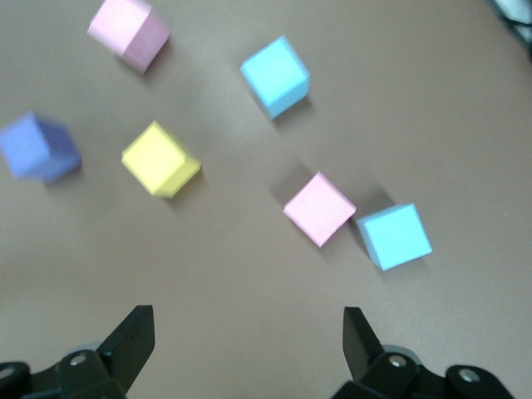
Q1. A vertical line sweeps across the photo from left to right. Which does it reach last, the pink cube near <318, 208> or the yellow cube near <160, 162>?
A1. The pink cube

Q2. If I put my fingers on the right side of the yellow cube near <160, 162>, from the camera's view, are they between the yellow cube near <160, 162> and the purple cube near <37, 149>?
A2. No

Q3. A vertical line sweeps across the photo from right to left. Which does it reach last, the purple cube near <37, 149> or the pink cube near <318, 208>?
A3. The purple cube

